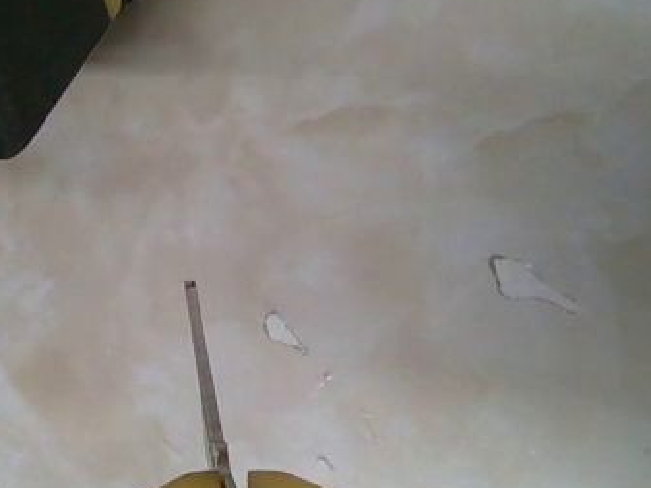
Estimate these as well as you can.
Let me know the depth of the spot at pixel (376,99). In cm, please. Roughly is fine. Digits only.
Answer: 16
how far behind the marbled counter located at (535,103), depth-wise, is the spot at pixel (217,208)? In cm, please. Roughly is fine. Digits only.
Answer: 3
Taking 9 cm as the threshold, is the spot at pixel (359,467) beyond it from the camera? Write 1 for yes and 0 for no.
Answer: 1
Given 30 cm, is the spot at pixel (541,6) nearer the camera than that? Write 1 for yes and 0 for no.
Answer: 1
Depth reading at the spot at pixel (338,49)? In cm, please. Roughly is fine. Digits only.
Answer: 16
